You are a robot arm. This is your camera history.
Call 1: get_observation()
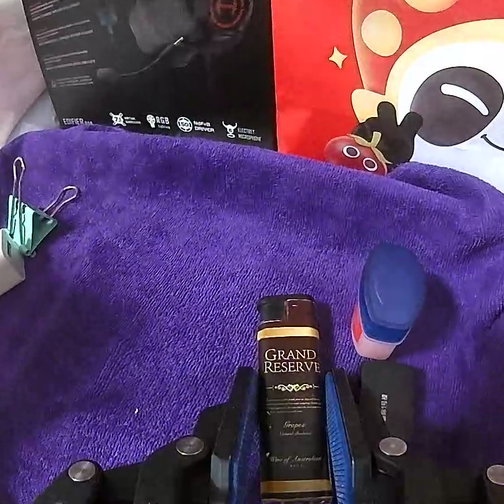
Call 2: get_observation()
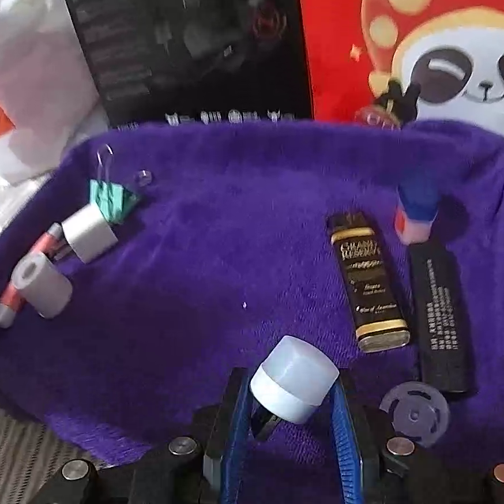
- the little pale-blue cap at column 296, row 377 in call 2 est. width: 0.022 m.
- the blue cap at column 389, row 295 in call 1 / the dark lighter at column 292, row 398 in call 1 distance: 0.047 m.
